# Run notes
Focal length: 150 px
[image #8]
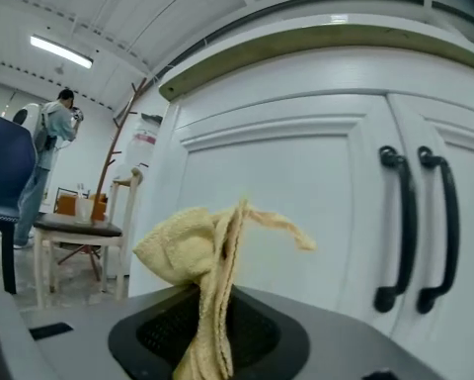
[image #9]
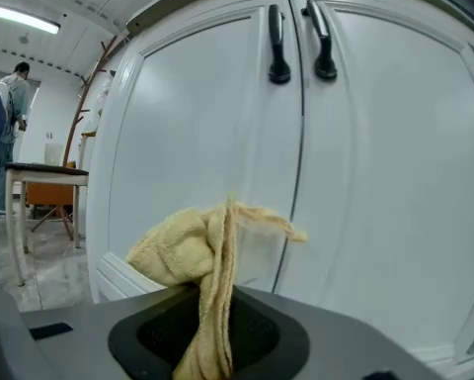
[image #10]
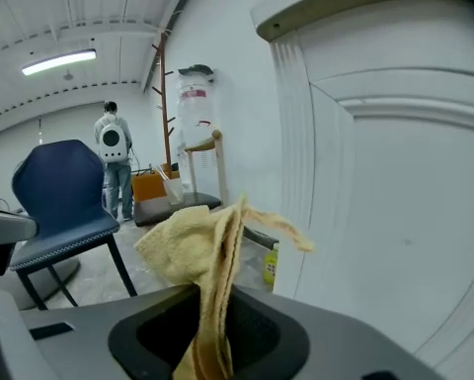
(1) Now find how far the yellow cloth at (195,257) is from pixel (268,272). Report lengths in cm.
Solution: 67.0 cm.
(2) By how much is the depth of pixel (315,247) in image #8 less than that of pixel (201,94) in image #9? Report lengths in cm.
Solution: 3.3 cm.
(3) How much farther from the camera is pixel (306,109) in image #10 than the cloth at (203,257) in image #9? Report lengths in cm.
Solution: 9.9 cm.
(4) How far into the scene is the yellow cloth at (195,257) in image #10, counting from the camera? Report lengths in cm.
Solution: 9.2 cm.
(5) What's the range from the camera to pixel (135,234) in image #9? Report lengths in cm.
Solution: 14.9 cm.
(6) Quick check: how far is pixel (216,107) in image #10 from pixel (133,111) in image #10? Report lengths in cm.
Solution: 338.3 cm.
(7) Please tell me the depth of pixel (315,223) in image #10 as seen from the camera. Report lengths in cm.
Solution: 20.7 cm.
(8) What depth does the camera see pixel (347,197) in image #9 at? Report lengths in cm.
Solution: 9.1 cm.
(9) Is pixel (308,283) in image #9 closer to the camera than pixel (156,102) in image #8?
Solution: Yes.
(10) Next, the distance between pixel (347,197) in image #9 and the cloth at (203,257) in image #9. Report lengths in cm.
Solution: 10.5 cm.
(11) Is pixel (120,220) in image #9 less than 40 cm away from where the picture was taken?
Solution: Yes.
